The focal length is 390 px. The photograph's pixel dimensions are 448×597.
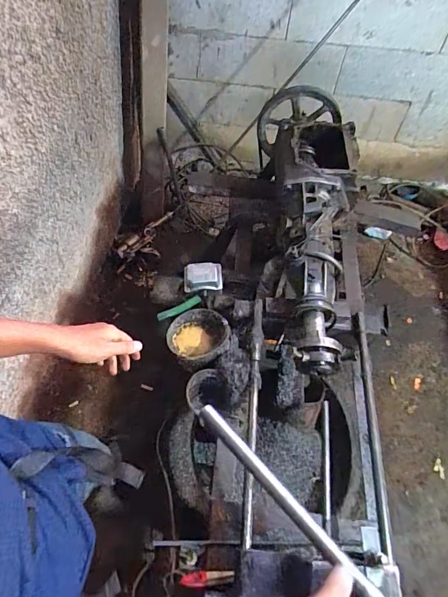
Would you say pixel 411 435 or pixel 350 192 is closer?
pixel 350 192

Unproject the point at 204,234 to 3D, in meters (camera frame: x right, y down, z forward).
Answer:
(-0.093, -0.302, 1.781)

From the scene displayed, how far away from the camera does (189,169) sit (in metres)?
1.984

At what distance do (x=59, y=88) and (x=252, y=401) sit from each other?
40.47 inches

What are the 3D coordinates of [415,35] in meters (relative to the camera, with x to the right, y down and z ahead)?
(0.698, -0.964, 1.404)

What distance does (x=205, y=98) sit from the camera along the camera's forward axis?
1.683 metres

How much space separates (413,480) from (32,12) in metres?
1.739

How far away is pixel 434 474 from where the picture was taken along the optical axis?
1.329m

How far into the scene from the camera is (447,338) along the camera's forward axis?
5.267ft

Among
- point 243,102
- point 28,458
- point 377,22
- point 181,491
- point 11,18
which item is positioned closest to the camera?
point 28,458

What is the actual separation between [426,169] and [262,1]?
3.538 ft

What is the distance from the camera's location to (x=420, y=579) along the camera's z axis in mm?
1183

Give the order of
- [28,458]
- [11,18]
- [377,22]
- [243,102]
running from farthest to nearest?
[243,102]
[377,22]
[11,18]
[28,458]

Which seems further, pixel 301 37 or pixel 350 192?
pixel 301 37

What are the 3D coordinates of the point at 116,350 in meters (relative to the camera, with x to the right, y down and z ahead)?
(-0.159, 0.075, 0.563)

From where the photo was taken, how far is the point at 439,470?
133.1cm

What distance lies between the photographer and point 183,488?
104.8cm

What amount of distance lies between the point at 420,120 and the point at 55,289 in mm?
1645

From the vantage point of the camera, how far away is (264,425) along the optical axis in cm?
120.7

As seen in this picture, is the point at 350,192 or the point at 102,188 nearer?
the point at 350,192

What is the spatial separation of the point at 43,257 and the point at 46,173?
0.257 m

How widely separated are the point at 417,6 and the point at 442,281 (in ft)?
3.460

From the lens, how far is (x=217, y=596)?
0.551m
